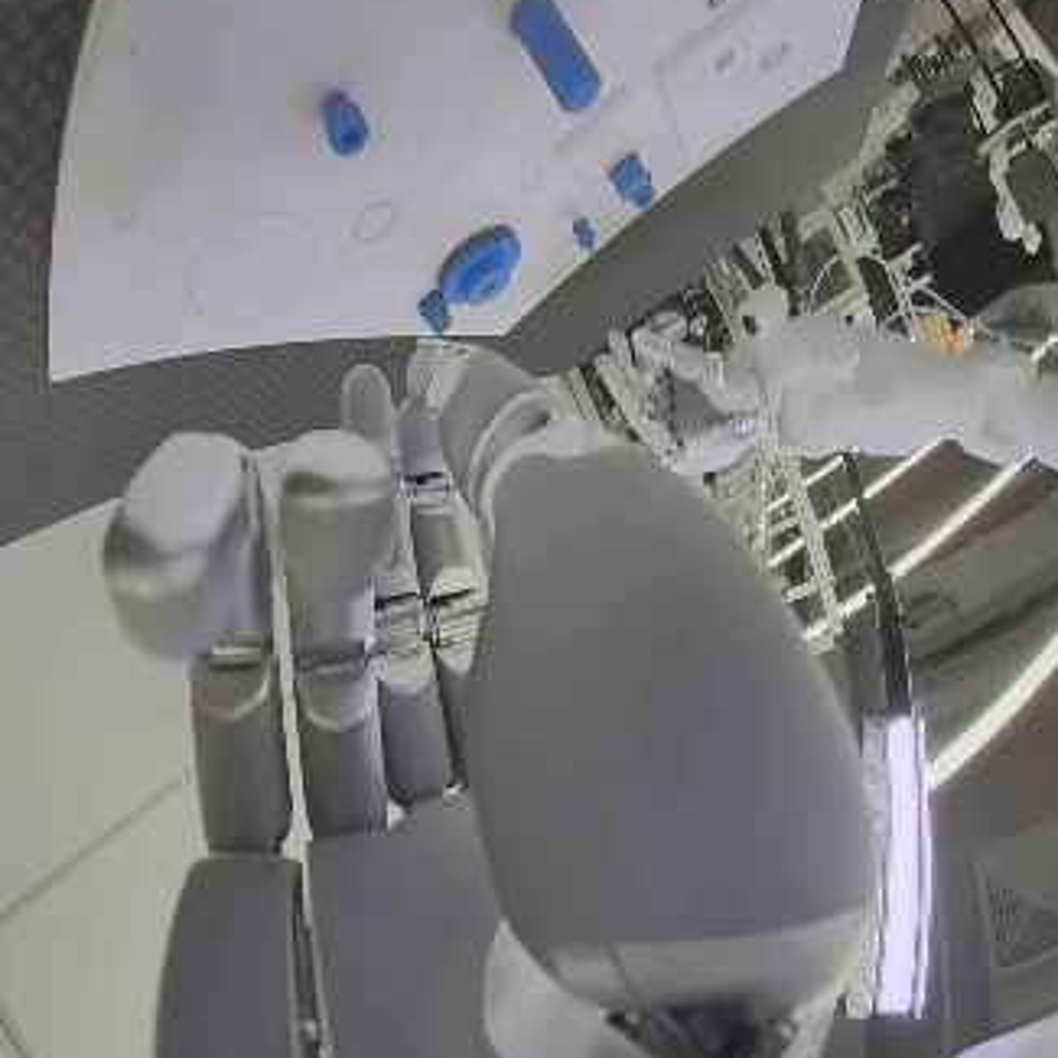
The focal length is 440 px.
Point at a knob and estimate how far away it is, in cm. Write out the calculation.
Pixel: (483, 268)
Edges: (446, 296), (517, 240)
Apparent span = √((517 - 446)² + (296 - 240)²) = 90 px
True span ≈ 5.7 cm
Distance from the camera = focal length · true span / apparent span = 440 · 5.7 / 90 = 27.9 cm
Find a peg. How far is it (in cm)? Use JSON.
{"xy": [548, 43], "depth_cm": 11.3}
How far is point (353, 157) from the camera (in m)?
0.150
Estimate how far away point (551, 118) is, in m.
0.190
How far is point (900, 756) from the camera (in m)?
0.484
